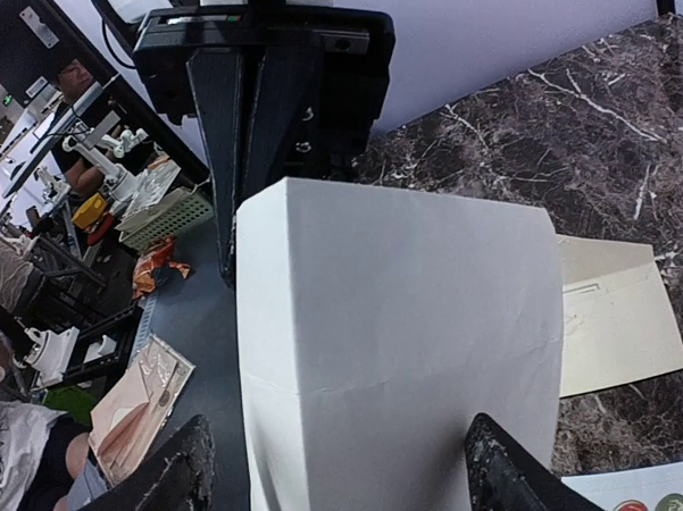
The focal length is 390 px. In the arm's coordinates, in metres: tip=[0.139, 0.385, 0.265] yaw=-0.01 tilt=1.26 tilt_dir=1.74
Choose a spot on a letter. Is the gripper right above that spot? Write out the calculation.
Letter: at (406, 342)
Spot straight below the gripper: (339, 436)
Error right in the image: about 0.024 m
Error up in the image: about 0.017 m
Image right, in the arm's axes = (cos(yaw), sin(yaw)) = (cos(-0.01), sin(-0.01)) = (1.000, -0.010)
Image up, in the arm's axes = (-sin(yaw), cos(yaw)) = (0.010, 1.000)
Move = error right * image right + error up * image up = 0.024 * (1.000, -0.010) + 0.017 * (0.010, 1.000) = (0.024, 0.017) m
Target = tip + move = (0.139, 0.385) + (0.024, 0.017) = (0.163, 0.402) m
Distance to move = sqrt(0.024^2 + 0.017^2) = 0.029 m
Lined up (within 0.02 m)? 0.029 >= 0.02, so no
